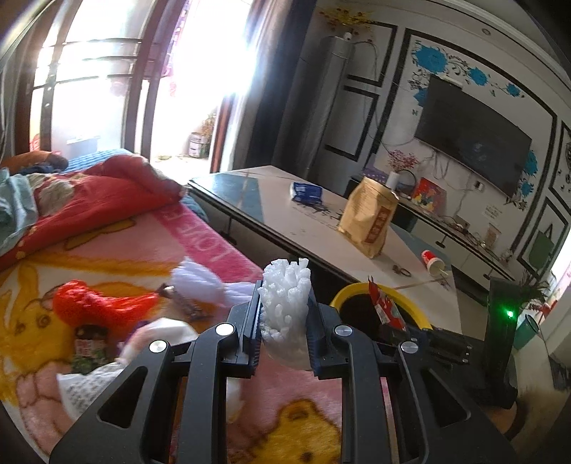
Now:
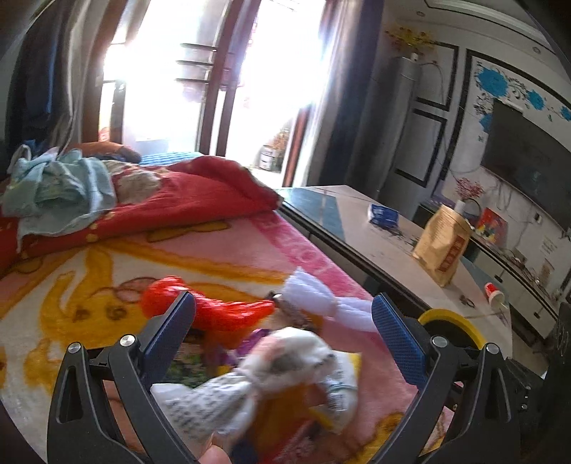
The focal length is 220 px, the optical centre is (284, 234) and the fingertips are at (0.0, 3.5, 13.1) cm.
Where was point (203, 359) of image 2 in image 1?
[105, 353]
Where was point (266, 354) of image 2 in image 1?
[137, 344]
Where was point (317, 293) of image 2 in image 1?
[202, 282]
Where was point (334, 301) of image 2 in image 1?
[221, 288]
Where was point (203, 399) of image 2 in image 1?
[89, 384]
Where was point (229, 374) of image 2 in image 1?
[111, 363]
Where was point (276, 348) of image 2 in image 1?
[145, 338]
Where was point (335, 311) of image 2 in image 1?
[223, 297]
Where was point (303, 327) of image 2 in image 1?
[190, 316]
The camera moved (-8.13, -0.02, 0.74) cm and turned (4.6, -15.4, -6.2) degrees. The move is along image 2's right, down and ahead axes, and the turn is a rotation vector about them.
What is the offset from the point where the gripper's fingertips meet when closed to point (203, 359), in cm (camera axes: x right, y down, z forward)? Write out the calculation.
Same point in image 1: (105, 353)
Lens distortion: too large to triangulate
Depth ≈ 18.2 cm
Right of the camera ≈ -8.1 cm
Down from the camera ≈ 12.4 cm
From the fingertips = (right, down, depth) - fingertips = (-8.1, 12.4, 18.2) - (0.0, 3.5, 13.1) = (-8.1, 8.9, 5.1) cm
Between the fingers? no
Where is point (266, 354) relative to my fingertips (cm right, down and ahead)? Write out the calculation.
Same point in image 1: (137, 344)
Lens distortion: too large to triangulate
Depth ≈ 15.6 cm
Right of the camera ≈ -1.4 cm
Down from the camera ≈ 9.5 cm
From the fingertips = (right, down, depth) - fingertips = (-1.4, 9.5, 15.6) - (0.0, 3.5, 13.1) = (-1.4, 6.0, 2.5) cm
Between the fingers? no
